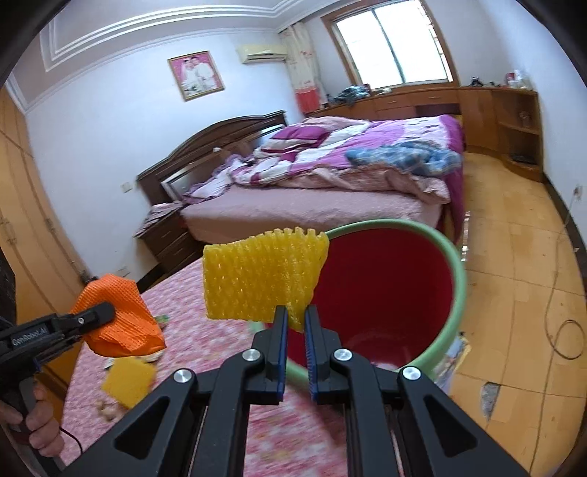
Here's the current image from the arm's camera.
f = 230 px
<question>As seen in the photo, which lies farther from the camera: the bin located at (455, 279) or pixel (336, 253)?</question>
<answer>pixel (336, 253)</answer>
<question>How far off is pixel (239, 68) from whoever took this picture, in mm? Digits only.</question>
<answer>2152</answer>
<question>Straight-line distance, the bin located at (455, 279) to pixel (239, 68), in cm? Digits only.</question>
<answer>330.3</answer>
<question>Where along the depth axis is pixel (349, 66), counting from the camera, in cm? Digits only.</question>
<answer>238.5</answer>
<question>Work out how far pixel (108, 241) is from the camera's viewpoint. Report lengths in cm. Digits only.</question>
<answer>159.5</answer>
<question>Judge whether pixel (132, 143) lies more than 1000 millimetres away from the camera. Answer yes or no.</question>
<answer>yes</answer>
